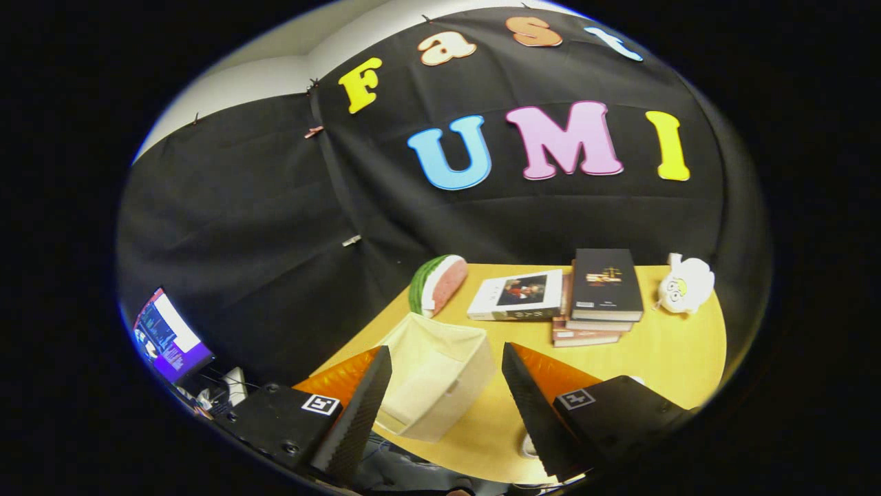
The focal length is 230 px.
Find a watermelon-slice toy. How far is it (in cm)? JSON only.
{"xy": [438, 284], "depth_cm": 70.0}
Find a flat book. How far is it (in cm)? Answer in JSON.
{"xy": [516, 295], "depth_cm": 59.9}
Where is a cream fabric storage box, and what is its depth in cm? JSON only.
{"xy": [437, 375], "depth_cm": 47.2}
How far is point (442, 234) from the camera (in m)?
1.008
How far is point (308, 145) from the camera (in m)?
0.946
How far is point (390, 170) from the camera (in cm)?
95.0
